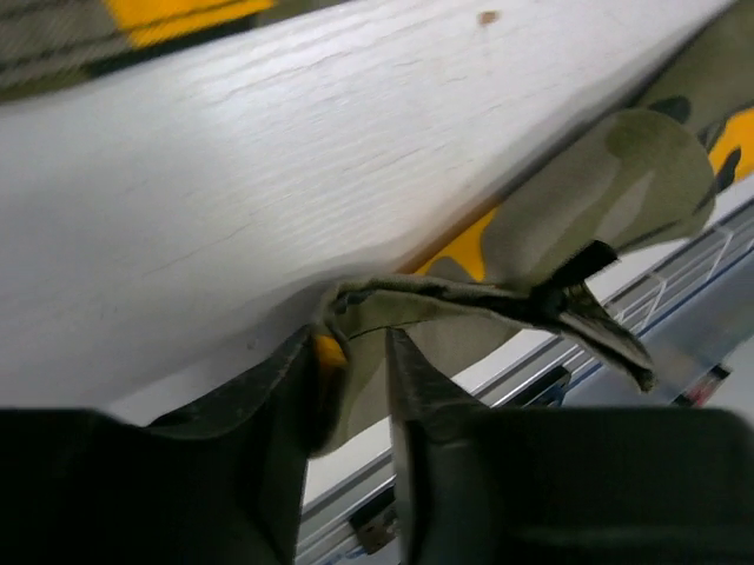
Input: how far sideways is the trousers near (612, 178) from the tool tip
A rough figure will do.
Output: 9 centimetres to the right, roughly.
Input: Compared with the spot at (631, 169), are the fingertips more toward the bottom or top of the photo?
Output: The fingertips are nearer the bottom of the photo than the spot at (631, 169).
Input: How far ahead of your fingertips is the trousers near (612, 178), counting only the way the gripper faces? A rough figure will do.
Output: Around 5 centimetres to go.
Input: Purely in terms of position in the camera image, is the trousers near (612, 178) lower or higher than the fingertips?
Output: In the camera image, the trousers near (612, 178) appears higher than the fingertips.
